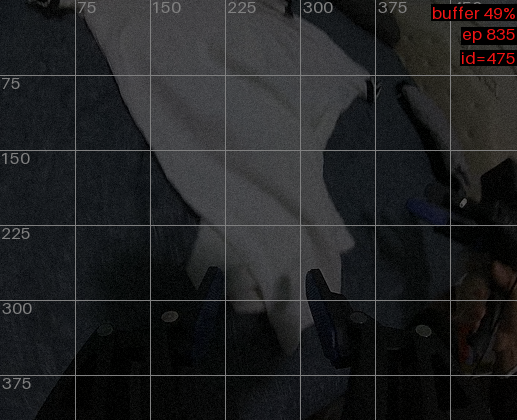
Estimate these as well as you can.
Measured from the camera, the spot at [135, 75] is 0.15 m away.
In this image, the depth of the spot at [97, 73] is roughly 0.14 m.
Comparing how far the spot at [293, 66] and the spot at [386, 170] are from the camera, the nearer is the spot at [293, 66].
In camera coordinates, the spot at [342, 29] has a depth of 0.57 m.
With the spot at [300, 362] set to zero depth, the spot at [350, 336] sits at -0.09 m.
